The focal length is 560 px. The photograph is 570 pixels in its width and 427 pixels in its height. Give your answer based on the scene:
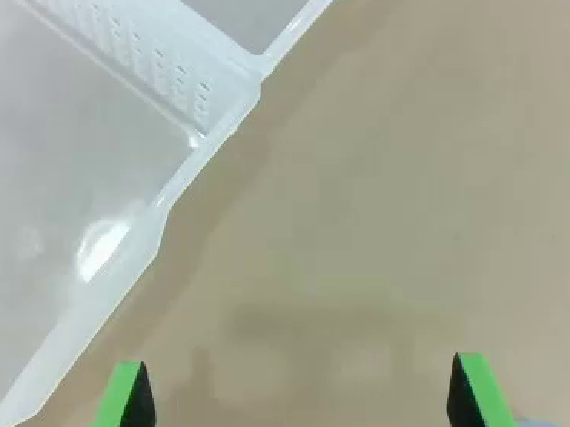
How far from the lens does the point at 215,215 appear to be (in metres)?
0.263

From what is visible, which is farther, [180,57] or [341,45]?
[341,45]

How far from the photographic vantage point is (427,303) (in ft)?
0.893

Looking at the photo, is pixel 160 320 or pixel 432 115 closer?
pixel 160 320

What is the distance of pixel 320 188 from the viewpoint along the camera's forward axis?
10.72 inches

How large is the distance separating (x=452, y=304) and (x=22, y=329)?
21.2 cm

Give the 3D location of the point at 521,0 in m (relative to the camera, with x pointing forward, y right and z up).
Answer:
(0.306, 0.145, 0.131)

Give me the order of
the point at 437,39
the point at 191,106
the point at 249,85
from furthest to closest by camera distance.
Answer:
the point at 437,39, the point at 191,106, the point at 249,85

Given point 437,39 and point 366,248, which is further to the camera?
point 437,39

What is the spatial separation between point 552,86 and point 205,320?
23.7cm

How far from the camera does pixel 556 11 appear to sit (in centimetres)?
31.0

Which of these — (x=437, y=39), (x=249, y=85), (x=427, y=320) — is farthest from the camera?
(x=437, y=39)

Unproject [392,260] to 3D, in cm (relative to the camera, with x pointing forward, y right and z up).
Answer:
(27.3, 5.3, -2.3)

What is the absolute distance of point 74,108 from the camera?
0.259 metres

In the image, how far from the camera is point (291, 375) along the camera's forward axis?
258 millimetres

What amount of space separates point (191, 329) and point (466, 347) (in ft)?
0.455

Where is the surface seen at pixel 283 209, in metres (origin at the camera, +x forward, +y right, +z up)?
(0.268, -0.001, 0.002)

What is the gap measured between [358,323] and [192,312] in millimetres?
80

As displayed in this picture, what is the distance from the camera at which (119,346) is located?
0.249m

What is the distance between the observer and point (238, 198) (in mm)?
266

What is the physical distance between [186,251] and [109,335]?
0.054 metres

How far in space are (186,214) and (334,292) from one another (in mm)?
80

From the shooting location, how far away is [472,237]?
0.920 ft
